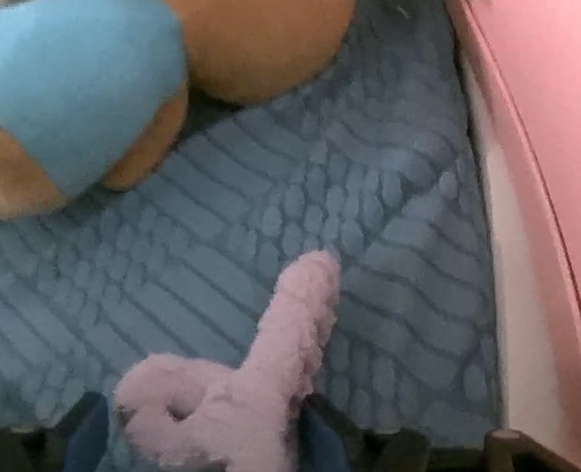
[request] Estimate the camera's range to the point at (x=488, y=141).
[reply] From the viewpoint of this photo, the point at (x=488, y=141) is 21.3 centimetres away.
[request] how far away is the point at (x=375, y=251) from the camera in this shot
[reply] The camera sees the point at (x=375, y=251) at a depth of 19.4 centimetres.
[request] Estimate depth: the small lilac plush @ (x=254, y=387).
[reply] The scene depth at the small lilac plush @ (x=254, y=387) is 12.8 centimetres.
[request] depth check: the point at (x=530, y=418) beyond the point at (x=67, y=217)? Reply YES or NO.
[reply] NO
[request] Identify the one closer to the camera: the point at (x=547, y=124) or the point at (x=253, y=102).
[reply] From the camera's viewpoint, the closer of the point at (x=547, y=124) and the point at (x=253, y=102) is the point at (x=547, y=124).
